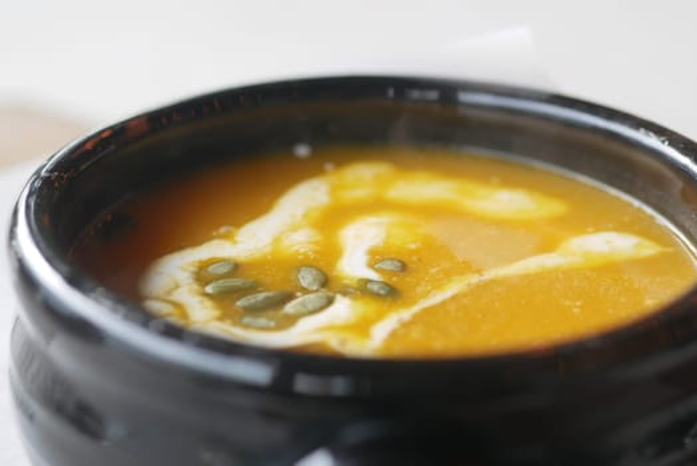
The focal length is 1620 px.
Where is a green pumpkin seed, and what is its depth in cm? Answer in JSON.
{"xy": [264, 300], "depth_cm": 32.8}
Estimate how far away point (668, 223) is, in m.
0.380
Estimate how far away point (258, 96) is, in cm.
41.0
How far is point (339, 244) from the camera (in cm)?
36.3
